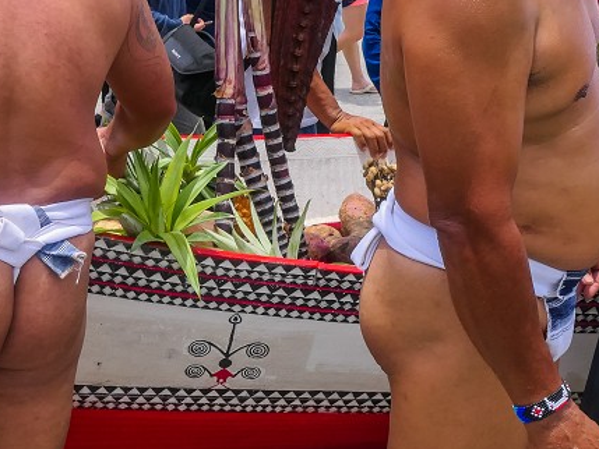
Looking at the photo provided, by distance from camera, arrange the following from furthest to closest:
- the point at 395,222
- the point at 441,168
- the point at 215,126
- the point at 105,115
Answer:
the point at 105,115, the point at 215,126, the point at 395,222, the point at 441,168

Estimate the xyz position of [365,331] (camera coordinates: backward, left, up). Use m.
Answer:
(-2.18, -0.12, -0.20)

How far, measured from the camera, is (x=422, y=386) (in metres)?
2.05

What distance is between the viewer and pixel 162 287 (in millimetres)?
2843

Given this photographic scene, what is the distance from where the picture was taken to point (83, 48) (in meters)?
2.26

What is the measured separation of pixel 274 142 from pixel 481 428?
5.29 feet

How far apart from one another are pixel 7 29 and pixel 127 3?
1.11 ft

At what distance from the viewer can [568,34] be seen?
1.88 metres

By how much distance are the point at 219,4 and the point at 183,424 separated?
1175 millimetres

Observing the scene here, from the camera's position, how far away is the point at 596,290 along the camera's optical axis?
3.05 metres

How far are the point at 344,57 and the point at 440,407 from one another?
8116 mm

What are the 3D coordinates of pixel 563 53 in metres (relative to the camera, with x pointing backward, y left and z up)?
(-1.87, -0.43, 0.28)

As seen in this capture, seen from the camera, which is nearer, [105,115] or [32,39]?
[32,39]

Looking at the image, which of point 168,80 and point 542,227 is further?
point 168,80

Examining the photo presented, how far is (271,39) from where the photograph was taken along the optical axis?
369cm

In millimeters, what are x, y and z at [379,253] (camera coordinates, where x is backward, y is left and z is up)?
(-2140, -148, -53)

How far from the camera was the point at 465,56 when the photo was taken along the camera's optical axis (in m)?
1.71

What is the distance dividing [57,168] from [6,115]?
0.17 metres

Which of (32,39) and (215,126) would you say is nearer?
(32,39)

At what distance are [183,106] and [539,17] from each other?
2528 mm

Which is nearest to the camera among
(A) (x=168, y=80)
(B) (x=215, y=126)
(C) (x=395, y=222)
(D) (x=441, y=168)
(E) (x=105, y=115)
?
(D) (x=441, y=168)

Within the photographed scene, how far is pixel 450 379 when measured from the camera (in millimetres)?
2029

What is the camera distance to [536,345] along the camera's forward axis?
6.09 feet
